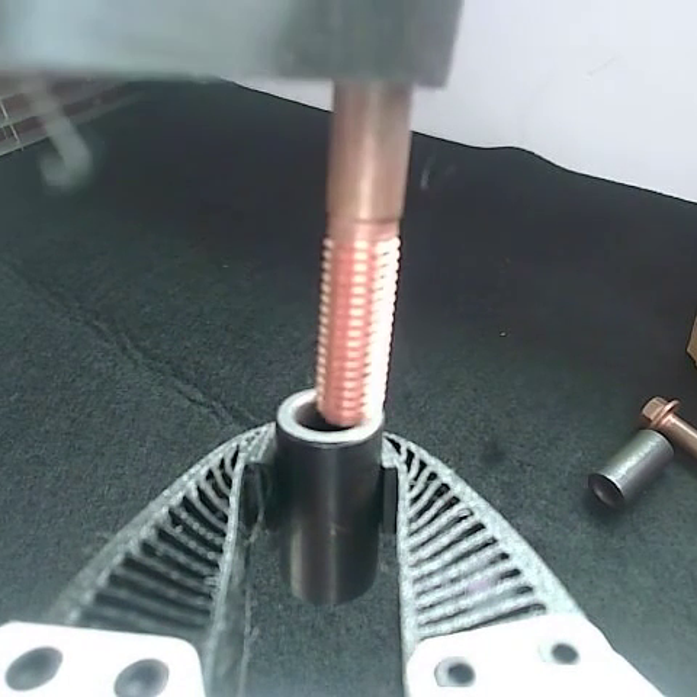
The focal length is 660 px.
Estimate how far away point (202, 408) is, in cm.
34.1
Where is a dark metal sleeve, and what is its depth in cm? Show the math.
Pixel: (327, 471)
Opposite edges: (278, 496), (380, 498)
Span in pixels = √((380 − 278)² + (498 − 496)²) = 102 px
True span ≈ 1.9 cm
Depth = focal length × true span / span in pixels = 660 × 1.9 / 102 = 12.3 cm
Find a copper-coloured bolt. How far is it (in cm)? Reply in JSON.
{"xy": [369, 141], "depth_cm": 9.3}
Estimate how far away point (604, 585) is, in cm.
25.0
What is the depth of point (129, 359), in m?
0.38
